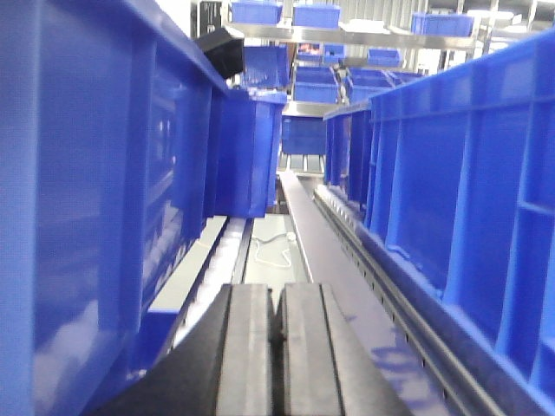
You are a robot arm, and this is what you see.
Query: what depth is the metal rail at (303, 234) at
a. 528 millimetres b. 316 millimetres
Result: a
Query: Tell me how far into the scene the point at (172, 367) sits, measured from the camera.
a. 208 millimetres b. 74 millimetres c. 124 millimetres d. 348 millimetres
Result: b
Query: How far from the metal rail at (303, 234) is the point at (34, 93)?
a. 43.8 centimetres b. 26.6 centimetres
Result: a
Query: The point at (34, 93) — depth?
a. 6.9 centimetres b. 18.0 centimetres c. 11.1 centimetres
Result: c
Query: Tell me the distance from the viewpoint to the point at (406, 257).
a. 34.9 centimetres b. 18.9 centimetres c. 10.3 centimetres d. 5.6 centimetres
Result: a
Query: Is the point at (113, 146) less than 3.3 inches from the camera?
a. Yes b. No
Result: b
